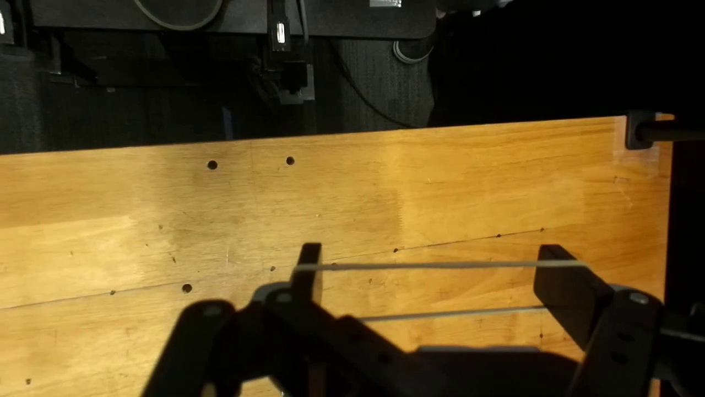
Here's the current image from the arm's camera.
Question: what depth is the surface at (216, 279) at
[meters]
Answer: About 0.431 meters from the camera.

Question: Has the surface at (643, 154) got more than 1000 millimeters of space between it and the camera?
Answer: No

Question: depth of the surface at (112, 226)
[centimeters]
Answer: 39.6 centimeters.

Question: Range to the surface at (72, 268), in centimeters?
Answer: Maybe 39.2 centimeters.

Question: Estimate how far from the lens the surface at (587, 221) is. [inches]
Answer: 21.7 inches from the camera.

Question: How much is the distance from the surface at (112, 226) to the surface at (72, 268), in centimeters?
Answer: Somewhere around 5.4 centimeters.

